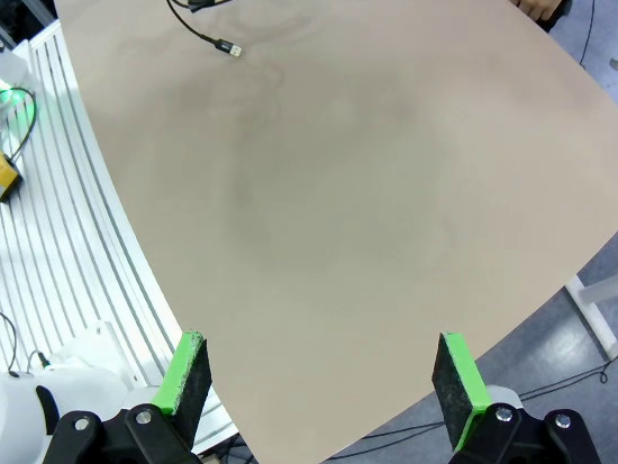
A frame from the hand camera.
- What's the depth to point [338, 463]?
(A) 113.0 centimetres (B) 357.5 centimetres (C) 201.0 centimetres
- A
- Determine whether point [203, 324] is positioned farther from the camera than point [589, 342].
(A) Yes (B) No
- B
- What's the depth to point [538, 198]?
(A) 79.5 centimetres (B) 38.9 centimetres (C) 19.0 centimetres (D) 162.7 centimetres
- B
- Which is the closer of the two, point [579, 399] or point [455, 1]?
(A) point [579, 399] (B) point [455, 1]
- B
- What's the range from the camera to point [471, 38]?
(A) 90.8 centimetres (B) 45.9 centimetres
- B
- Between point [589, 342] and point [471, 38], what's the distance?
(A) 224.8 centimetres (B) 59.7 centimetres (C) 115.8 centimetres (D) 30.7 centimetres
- C
